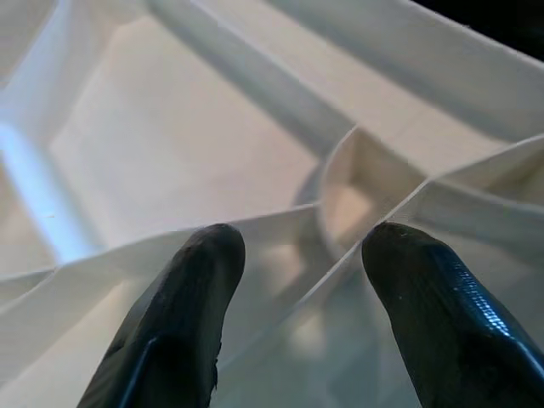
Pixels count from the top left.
Need depth of pixel 520,159 from the camera. Roughly is fine. Reply in plain English.
Answer: The depth is 11 cm.
What distance separates pixel 11,19 from the camera? Roughly is fine. Reply in plain English.
Answer: That's 19 cm.
distance camera pixel 228,229
Roughly is fine. Reply in plain English.
Answer: Looks like 10 cm.
How far away from the viewer does pixel 292,209 sit? Roughly is fine. Reply in plain English.
Answer: Roughly 13 cm.
I want to know how far pixel 470,121 is from the camera. Roughly is fine. Reply in plain English.
Answer: Roughly 12 cm from the viewpoint.
From where this photo was taken, how far away is pixel 520,180? Roughly is fine. Reply in plain English.
Answer: 12 cm, roughly.
What's the length of the vector from pixel 520,180 to pixel 11,19? Roughly is fine. Reply in plain English.
Answer: Around 26 cm, point to point.
